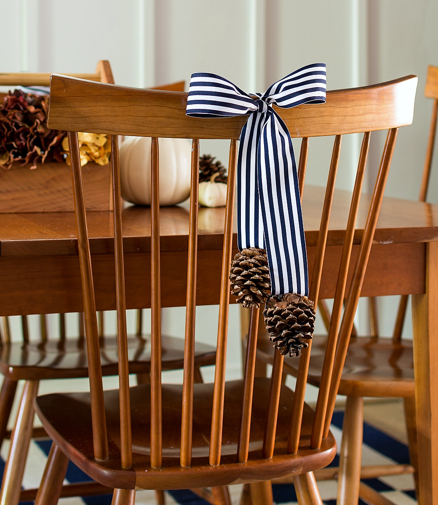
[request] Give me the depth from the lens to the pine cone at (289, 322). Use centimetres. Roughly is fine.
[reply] 107 centimetres.
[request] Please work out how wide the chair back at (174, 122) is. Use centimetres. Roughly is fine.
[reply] 46 centimetres.
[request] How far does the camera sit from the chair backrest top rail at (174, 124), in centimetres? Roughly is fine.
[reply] 109 centimetres.
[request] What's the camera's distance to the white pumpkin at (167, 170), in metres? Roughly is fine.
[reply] 1.61 metres.
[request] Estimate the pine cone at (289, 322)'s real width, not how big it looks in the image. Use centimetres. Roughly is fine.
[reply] 6 centimetres.
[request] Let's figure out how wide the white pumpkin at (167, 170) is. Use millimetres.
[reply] 130 millimetres.
